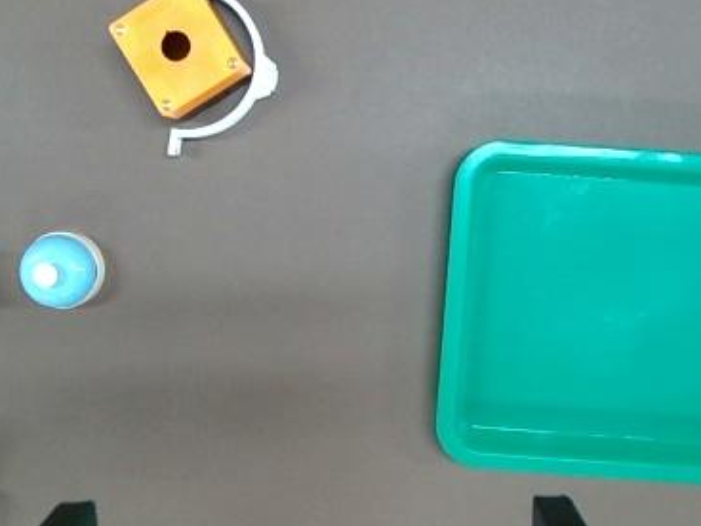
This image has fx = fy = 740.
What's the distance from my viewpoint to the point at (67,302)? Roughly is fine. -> Approx. 59 cm
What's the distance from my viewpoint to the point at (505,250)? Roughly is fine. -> Approx. 60 cm
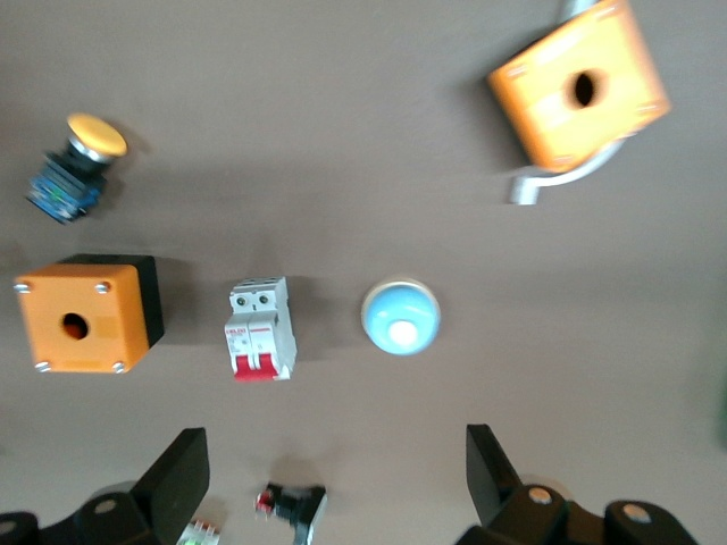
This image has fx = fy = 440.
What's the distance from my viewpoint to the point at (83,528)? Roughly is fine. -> Approx. 10 cm
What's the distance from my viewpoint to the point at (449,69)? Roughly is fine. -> Approx. 32 cm
